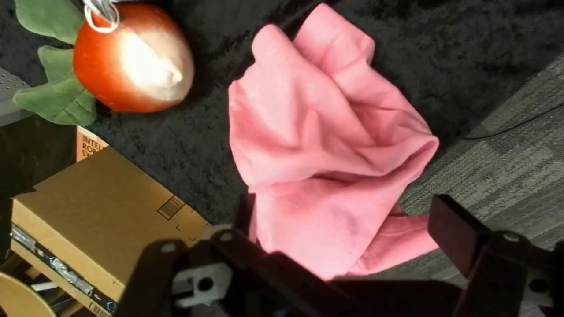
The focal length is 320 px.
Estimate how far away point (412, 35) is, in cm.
21.1
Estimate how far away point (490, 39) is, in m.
0.198
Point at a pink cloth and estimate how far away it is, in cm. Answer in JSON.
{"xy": [333, 141], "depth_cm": 19.1}
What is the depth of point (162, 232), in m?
0.744
